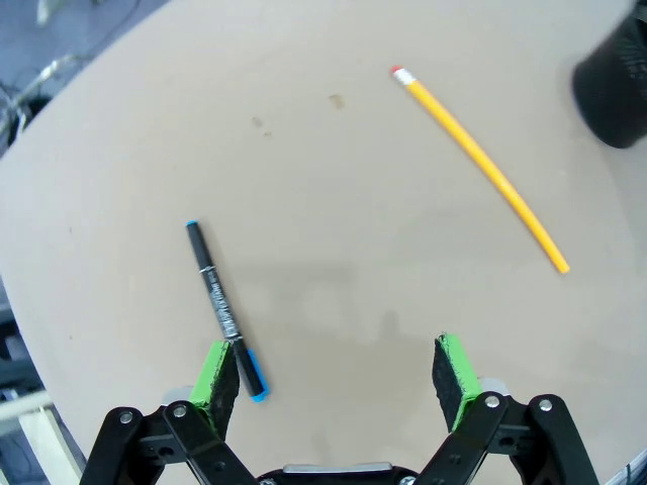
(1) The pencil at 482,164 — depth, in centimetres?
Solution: Estimated at 22.5 cm.
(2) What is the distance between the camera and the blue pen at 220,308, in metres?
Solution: The camera is 0.236 m from the blue pen at 220,308.
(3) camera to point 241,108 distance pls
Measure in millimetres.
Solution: Approximately 250 mm.
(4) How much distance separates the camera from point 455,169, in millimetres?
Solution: 231 mm from the camera.
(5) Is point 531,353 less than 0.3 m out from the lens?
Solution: yep
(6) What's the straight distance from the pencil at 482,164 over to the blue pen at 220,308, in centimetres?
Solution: Roughly 20.0 cm.
